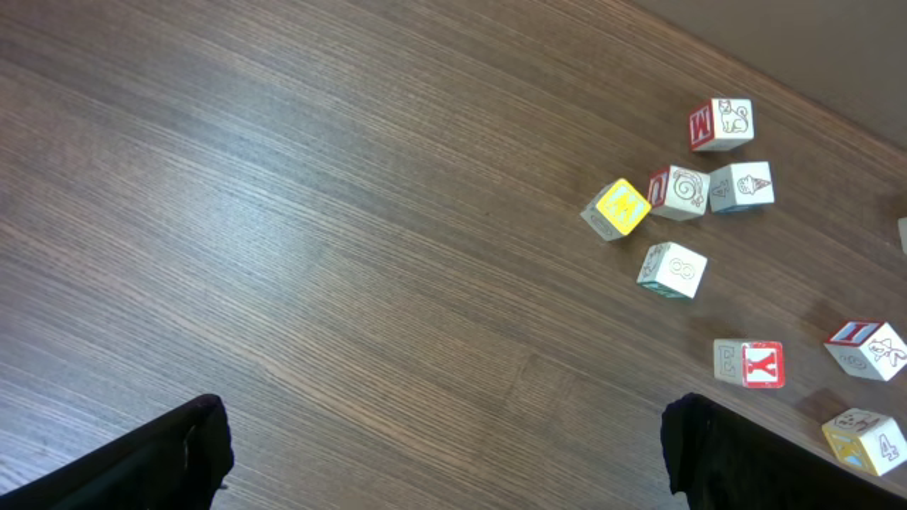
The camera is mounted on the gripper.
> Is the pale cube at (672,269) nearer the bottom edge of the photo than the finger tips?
no
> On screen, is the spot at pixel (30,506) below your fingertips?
yes
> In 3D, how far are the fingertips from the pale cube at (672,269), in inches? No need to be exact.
10
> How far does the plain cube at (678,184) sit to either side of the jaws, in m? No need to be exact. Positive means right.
+0.16
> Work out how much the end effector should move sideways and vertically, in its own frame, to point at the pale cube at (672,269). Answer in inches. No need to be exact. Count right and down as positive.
+6, +3
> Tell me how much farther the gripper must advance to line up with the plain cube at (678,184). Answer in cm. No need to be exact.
24
